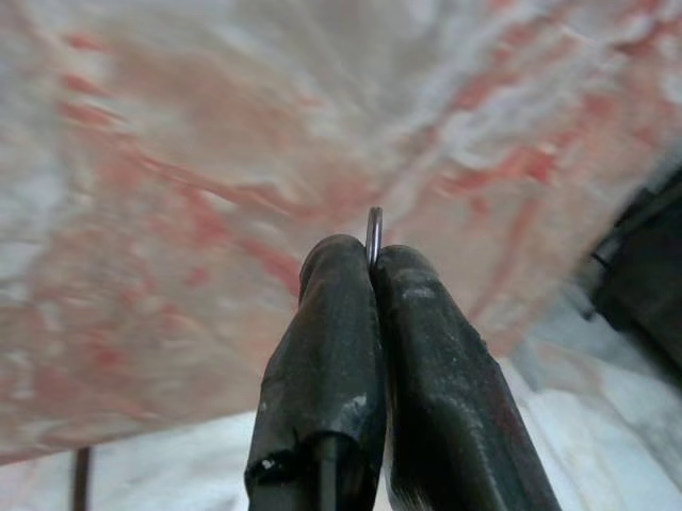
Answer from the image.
point [32, 308] or point [395, 44] farther away = point [32, 308]
depth reading for point [458, 219] = 43.9 centimetres
depth of point [147, 46] = 24.1 centimetres
point [663, 75] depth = 39.4 centimetres
point [91, 250] depth estimate = 32.1 centimetres
